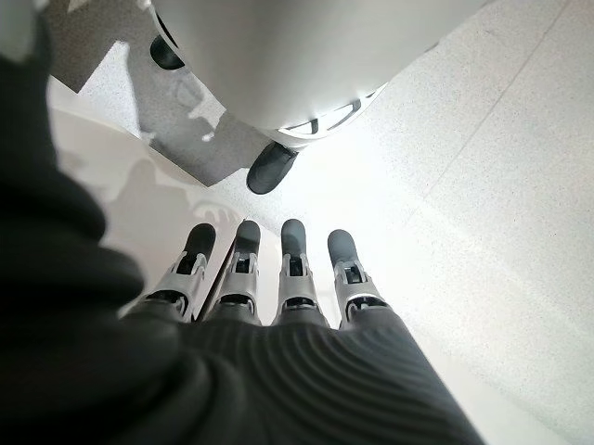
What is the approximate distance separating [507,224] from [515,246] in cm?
4.9

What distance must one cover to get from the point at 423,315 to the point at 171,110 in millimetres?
636

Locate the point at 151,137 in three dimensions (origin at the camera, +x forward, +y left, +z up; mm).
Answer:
(506, 221, 158)

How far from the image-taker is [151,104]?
502 millimetres

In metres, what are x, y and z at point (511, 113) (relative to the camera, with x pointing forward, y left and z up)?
(0.531, -0.462, 0.214)

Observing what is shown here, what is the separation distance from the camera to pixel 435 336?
1.881ft

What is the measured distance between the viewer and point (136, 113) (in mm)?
503

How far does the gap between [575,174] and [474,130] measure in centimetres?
24.2

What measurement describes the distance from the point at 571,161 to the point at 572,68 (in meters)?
0.18

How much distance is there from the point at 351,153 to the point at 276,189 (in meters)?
0.16

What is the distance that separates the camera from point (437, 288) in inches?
22.27

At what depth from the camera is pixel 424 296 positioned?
1.858 feet

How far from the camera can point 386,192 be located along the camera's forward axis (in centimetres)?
54.2

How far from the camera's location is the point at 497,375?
22.97 inches

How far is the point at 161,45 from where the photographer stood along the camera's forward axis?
1.510 feet

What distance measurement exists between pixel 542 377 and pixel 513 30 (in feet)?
2.35

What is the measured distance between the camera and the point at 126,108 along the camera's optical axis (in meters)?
0.50

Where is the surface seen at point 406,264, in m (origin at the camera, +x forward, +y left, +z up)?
(0.560, -0.271, -0.082)
